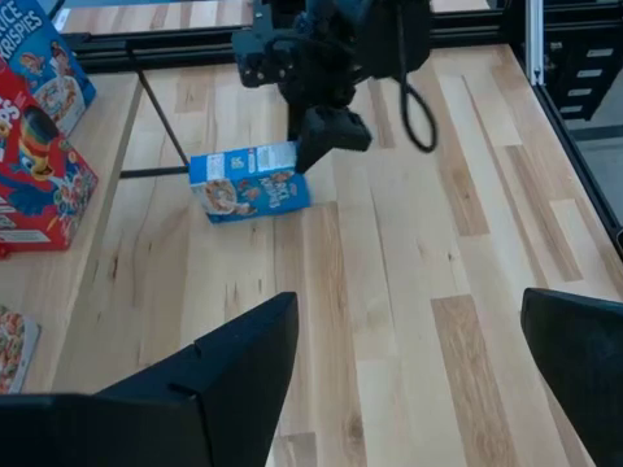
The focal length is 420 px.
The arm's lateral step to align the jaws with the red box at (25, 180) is 24 centimeters left.
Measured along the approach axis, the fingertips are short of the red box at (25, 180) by 17 centimeters.
